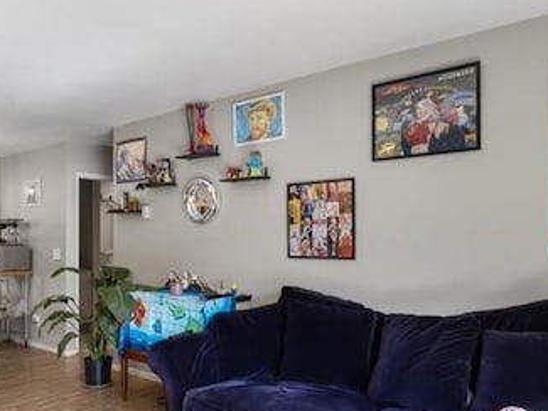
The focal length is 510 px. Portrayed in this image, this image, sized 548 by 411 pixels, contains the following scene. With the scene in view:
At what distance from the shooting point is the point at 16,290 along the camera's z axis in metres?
6.04

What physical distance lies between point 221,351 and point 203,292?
913 mm

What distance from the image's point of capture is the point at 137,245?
478 cm

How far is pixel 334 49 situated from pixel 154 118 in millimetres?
2076

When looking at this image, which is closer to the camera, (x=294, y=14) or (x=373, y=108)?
(x=294, y=14)

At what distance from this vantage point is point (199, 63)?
11.2 ft

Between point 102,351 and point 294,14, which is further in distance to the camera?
point 102,351

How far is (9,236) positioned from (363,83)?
16.3ft

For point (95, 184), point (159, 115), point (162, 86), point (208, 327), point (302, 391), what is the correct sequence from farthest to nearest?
point (95, 184) > point (159, 115) > point (162, 86) > point (208, 327) > point (302, 391)

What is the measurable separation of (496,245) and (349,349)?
0.99m

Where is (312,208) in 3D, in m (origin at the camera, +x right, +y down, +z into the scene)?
(0.26, 0.03, 3.60)

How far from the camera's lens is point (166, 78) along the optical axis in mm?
3678

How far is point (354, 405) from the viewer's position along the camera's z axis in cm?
245

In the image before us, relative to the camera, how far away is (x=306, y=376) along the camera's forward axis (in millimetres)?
2849

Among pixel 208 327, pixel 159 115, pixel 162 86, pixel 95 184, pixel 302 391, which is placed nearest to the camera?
pixel 302 391

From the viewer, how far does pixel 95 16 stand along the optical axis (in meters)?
2.67

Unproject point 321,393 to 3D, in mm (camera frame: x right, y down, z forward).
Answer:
(244, 993, 2608)

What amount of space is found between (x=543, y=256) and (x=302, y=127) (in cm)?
174

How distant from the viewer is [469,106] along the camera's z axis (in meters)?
3.01

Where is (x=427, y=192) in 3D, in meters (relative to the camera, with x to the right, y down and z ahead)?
(0.90, -0.06, 3.13)

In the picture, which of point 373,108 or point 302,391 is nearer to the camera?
point 302,391

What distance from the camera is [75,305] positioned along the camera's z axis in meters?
5.47

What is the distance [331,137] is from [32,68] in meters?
2.06
